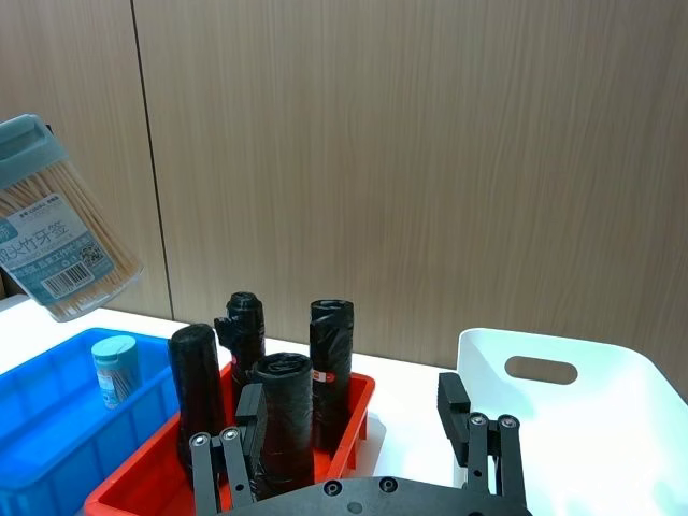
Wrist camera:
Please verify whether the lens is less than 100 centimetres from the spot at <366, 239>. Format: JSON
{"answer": true}

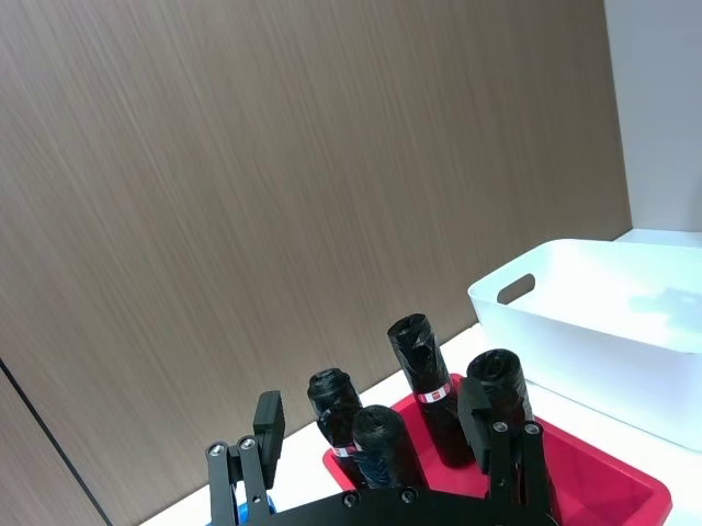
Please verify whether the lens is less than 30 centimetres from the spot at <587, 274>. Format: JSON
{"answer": false}

